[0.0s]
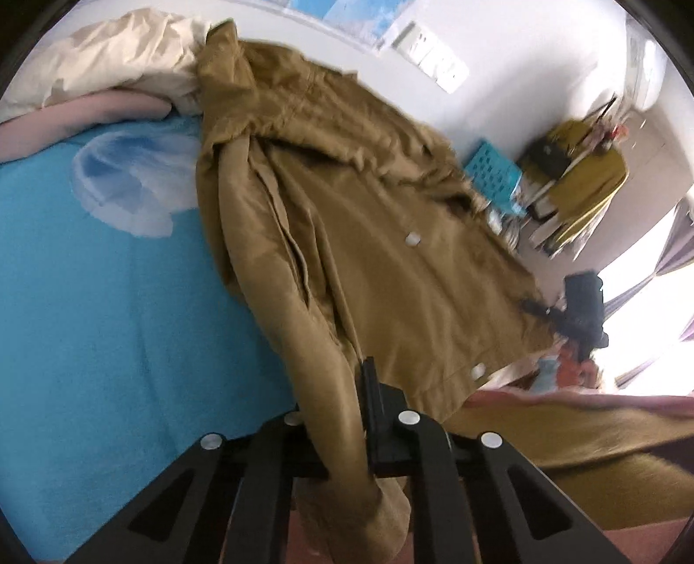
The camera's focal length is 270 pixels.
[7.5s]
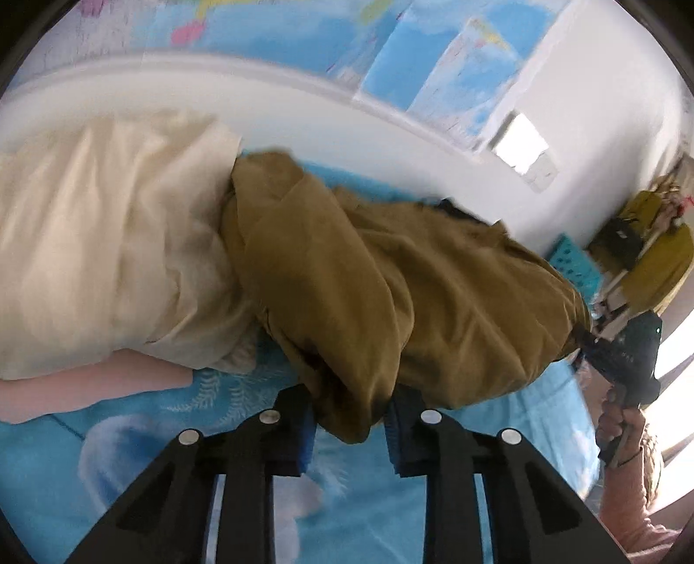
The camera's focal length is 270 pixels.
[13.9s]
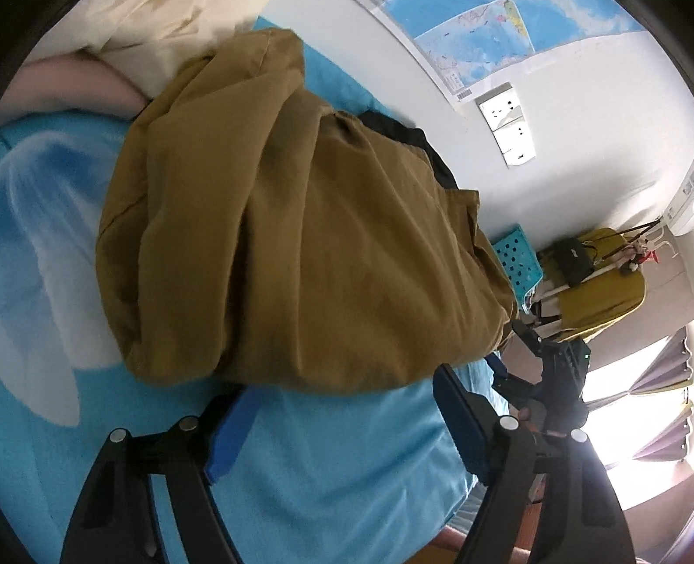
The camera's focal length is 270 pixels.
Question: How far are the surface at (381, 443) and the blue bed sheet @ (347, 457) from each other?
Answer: 3.3 centimeters.

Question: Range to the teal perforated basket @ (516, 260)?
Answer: 80.2 centimeters.

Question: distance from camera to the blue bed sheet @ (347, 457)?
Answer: 13.4 centimeters.

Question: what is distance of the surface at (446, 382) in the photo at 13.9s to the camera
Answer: 9.3 centimeters.

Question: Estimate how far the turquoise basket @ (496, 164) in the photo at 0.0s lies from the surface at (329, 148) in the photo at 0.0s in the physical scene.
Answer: 87.5 centimeters.

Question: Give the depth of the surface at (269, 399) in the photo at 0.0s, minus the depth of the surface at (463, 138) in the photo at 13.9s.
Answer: -34.6 centimeters.

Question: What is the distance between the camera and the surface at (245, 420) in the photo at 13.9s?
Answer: 8.4 centimeters.

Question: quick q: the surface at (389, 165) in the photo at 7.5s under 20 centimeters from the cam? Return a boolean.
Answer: False

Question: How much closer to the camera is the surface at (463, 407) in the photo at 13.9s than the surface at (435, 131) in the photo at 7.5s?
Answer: 25.5 centimeters.

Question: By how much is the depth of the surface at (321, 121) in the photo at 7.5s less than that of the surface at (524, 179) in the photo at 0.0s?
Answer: 75.3 centimeters.

